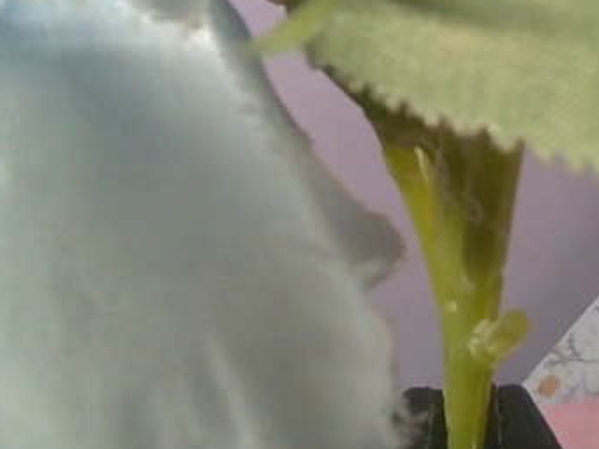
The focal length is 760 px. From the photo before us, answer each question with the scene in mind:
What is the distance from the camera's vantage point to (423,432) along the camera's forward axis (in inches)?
3.09

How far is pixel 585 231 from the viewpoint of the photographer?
0.626m

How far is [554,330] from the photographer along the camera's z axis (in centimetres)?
65.1

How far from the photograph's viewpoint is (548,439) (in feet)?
0.244
